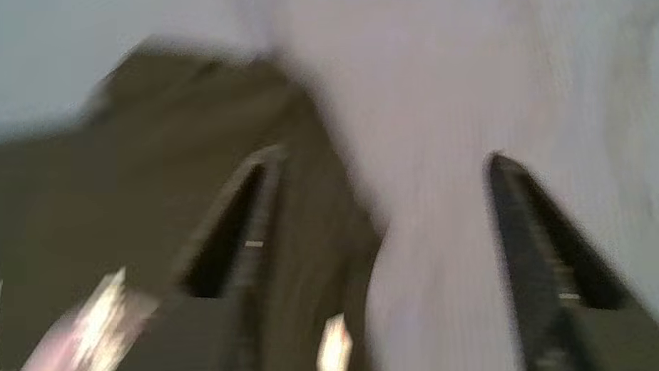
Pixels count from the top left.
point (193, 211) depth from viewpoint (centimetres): 40.7
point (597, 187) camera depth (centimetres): 38.0
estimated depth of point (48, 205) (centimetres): 42.7
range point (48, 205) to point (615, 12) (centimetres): 55.9
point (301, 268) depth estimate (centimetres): 38.4
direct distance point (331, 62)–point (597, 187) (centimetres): 26.0
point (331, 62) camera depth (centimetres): 43.6
